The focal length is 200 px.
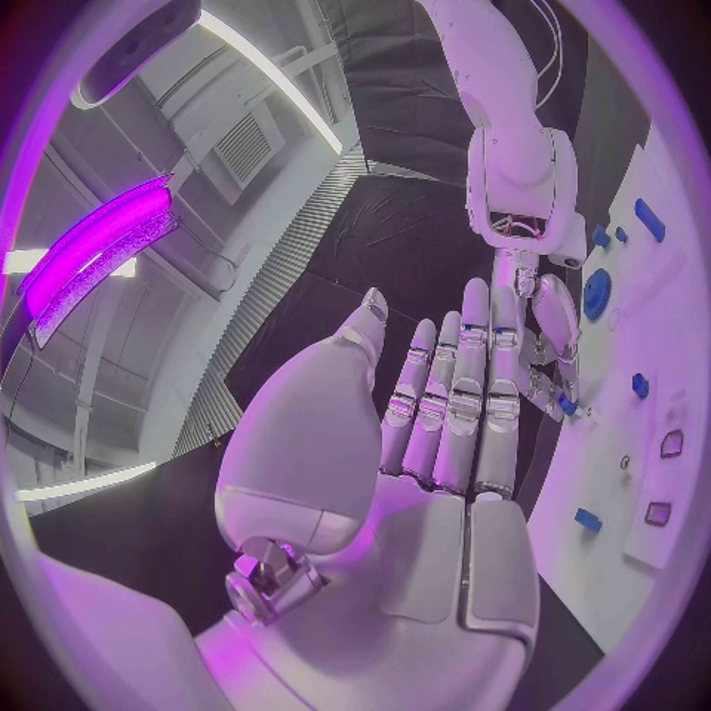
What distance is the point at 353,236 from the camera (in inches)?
43.23

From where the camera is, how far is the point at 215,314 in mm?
1395

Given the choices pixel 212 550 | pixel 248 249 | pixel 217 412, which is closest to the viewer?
pixel 212 550

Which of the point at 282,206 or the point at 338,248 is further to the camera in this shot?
the point at 282,206

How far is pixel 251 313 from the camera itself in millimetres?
1241

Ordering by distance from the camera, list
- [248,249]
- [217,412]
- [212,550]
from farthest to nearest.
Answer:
[248,249] > [217,412] > [212,550]

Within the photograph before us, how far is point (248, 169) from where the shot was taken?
1476 millimetres

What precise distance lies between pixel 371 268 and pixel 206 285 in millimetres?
1537

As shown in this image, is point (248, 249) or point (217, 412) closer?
point (217, 412)

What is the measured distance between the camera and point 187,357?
1.373m

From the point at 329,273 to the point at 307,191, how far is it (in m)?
0.908

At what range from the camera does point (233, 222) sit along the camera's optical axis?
1.684 meters

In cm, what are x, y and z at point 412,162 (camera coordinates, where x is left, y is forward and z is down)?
(-34.4, 102.6, -99.0)

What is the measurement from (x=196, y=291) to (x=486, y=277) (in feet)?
7.143

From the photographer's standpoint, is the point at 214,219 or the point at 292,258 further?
the point at 214,219

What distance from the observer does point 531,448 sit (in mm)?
539

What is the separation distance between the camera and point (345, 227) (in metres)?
1.149

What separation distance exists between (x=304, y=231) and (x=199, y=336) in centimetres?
113.4

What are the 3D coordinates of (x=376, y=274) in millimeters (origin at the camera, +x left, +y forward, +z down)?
(-91, 960, -324)

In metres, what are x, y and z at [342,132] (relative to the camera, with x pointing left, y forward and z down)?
(0.167, 1.635, -1.912)

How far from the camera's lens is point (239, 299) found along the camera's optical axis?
133.7 centimetres

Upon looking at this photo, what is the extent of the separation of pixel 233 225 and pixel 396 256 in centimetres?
179.7

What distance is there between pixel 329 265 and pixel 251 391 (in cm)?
69.8
